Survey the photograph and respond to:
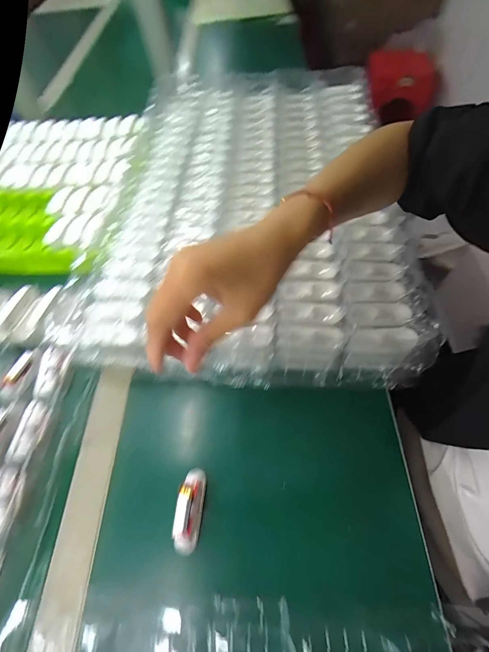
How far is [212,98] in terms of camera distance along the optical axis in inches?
24.04

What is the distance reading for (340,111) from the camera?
511mm

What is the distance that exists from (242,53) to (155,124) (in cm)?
68.0

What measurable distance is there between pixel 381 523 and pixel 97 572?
0.266 metres

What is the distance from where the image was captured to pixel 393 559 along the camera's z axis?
0.854ft

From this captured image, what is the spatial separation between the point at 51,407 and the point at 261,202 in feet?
1.225

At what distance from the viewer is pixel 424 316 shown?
0.302m

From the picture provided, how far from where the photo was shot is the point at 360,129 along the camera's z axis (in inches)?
19.01

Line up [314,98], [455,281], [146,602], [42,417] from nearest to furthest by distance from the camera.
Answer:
[146,602] < [42,417] < [314,98] < [455,281]

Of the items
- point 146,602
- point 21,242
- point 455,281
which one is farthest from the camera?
point 455,281

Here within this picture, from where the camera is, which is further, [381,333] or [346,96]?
[346,96]

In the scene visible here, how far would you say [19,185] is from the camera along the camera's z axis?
1.800 ft

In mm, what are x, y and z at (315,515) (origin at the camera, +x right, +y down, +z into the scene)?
(68, 180, 287)

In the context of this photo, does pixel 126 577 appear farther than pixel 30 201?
No

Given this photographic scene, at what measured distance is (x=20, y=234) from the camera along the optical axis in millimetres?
498

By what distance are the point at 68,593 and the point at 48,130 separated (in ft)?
2.580

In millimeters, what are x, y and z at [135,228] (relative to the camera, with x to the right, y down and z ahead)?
(-151, -136, 422)

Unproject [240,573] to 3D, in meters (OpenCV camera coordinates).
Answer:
(-0.003, 0.217, 0.265)

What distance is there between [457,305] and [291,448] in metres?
0.973

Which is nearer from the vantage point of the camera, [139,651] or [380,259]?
[139,651]

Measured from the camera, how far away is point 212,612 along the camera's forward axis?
0.830ft

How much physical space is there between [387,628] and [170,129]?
72.2 centimetres

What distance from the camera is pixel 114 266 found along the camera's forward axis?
15.31 inches
